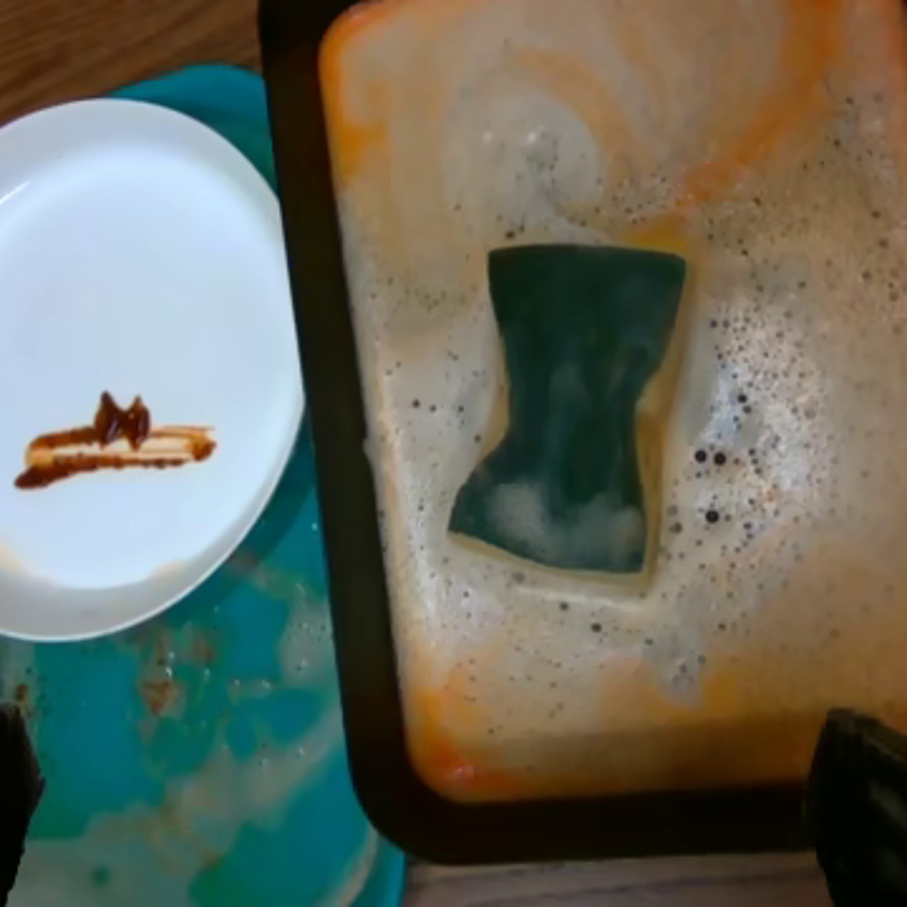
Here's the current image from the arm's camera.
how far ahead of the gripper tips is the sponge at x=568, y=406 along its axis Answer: The approach-axis offset between the TCP and the sponge at x=568, y=406 is 133 millimetres.
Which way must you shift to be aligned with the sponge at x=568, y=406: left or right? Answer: For alignment with the sponge at x=568, y=406, the direction of travel is right.
